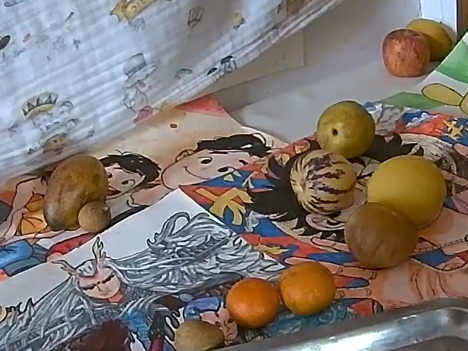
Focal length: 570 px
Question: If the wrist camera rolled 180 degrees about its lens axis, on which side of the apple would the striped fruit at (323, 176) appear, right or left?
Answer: Right

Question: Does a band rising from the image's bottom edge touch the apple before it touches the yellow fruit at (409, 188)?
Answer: No

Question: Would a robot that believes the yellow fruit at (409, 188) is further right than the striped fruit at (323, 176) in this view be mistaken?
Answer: No

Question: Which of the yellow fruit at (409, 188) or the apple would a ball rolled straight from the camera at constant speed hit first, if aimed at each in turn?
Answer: The yellow fruit

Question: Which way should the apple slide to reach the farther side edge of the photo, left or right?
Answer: Left

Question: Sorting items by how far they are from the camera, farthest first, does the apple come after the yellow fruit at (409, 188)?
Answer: No

